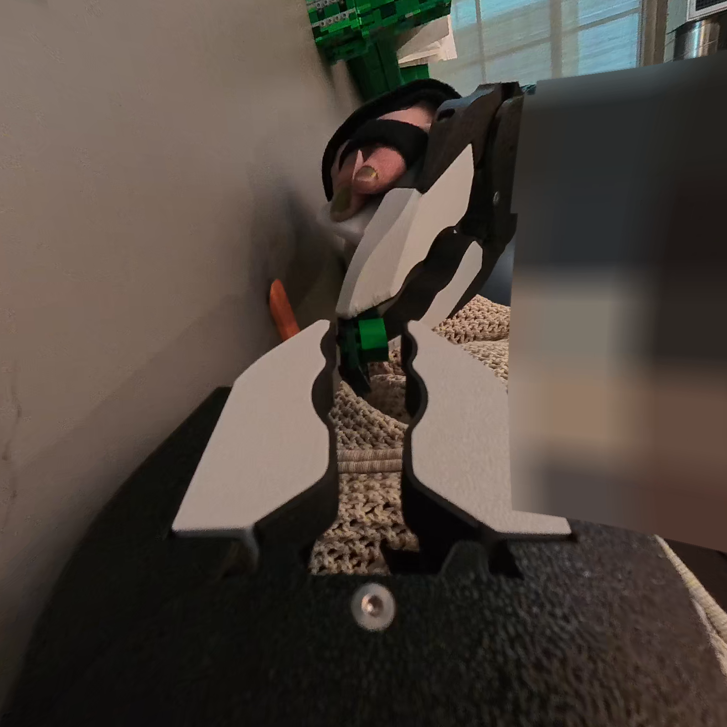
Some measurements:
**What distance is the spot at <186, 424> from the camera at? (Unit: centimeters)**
That's 8.4 cm.

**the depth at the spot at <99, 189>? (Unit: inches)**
Estimated at 4.2 in.

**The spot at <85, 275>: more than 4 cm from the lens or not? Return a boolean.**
True

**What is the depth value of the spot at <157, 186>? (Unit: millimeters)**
Estimated at 128 mm.

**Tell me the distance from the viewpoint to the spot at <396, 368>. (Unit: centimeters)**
The depth is 31.4 cm.

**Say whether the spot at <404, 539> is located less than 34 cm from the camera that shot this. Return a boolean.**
True

